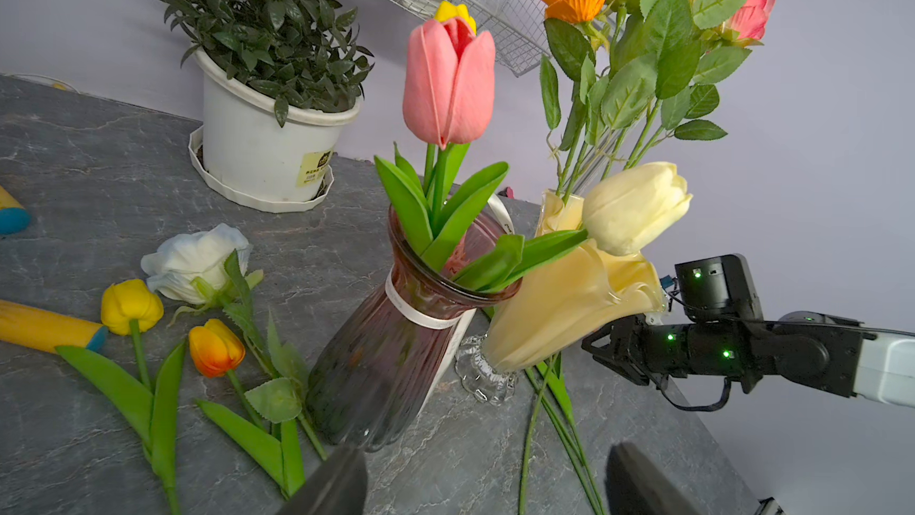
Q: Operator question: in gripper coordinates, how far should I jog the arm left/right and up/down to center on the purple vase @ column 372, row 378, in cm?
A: Left by 8.2 centimetres / down by 11.0 centimetres.
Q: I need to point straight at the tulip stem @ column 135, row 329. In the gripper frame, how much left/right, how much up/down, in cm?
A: Left by 26.8 centimetres / down by 8.2 centimetres.
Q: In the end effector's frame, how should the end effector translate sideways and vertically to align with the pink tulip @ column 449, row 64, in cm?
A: Left by 1.2 centimetres / up by 8.9 centimetres.
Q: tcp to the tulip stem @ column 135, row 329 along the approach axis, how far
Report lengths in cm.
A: 16.2 centimetres.
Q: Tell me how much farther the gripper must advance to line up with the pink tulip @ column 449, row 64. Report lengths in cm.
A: 9.2 centimetres.
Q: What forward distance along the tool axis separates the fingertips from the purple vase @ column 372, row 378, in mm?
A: 142 millimetres.
